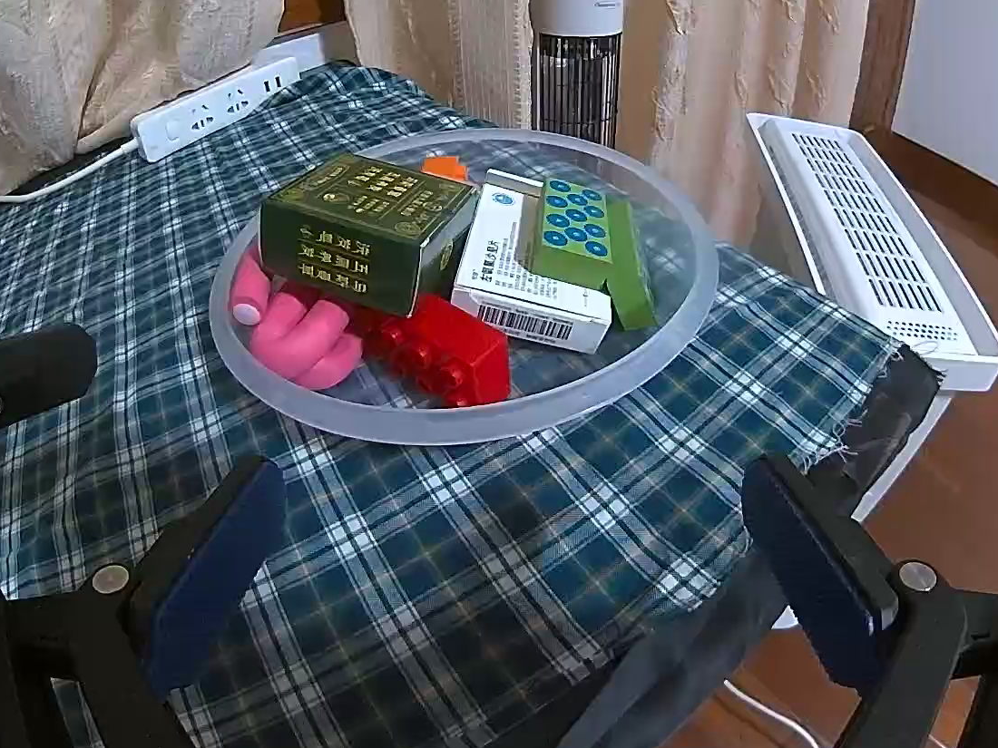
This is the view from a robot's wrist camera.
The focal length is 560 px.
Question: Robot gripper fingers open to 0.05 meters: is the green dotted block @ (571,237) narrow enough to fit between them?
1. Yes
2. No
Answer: 1.

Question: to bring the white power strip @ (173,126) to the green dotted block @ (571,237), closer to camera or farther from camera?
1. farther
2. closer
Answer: 2.

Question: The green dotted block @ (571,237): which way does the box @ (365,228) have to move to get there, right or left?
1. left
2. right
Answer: 2.

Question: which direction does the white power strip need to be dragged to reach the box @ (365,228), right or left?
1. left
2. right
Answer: 2.

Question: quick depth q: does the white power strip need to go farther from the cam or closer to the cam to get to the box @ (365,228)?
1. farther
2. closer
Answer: 2.

